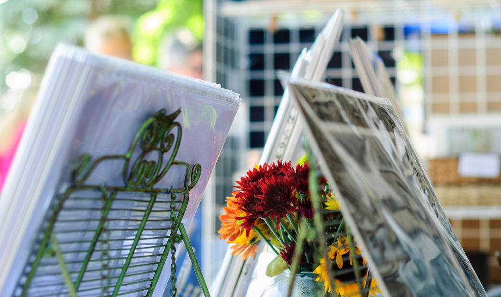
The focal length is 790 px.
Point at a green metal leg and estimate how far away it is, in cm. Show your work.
Position in the image: (62, 266)
Opposite edges: (51, 234), (74, 296)
Size in pixels = √((74 - 51)² + (296 - 234)²) = 66 px
Real size ≈ 8.4 cm
Depth = focal length × real size / size in pixels = 790 × 8.4 / 66 = 100.5 cm
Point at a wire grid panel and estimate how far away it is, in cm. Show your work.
Position in the image: (107, 242)
Opposite edges: (27, 291), (185, 196)
Size in pixels = √((185 - 27)² + (291 - 196)²) = 184 px
Real size ≈ 25.2 cm
Depth = focal length × real size / size in pixels = 790 × 25.2 / 184 = 108.2 cm
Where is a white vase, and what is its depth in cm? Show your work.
Position in the image: (297, 288)
Opposite edges: (264, 289), (315, 284)
Size in pixels = √((315 - 264)² + (289 - 284)²) = 51 px
Real size ≈ 8.1 cm
Depth = focal length × real size / size in pixels = 790 × 8.1 / 51 = 125.5 cm
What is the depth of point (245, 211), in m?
1.247
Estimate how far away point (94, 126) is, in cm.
100.3
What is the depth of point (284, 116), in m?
1.609
